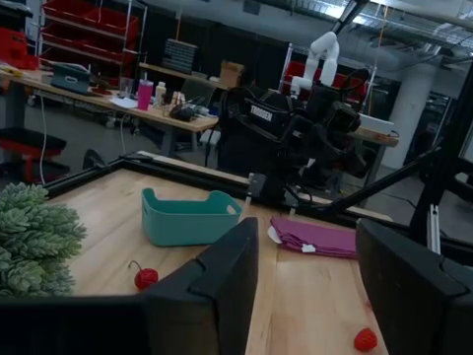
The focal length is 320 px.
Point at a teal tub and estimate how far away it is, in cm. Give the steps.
Pixel: (180, 222)
Opposite edges: (142, 217), (238, 217)
Size in the image = 238 - 142 = 96 px
Actual size: about 14.3 cm
Depth = focal length * actual size / size in the image = 320 * 14.3 / 96 = 47.7 cm
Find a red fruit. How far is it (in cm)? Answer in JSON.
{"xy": [367, 336], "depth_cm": 37.8}
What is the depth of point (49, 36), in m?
3.364
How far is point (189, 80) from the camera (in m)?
3.472
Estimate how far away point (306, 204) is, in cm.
77.1
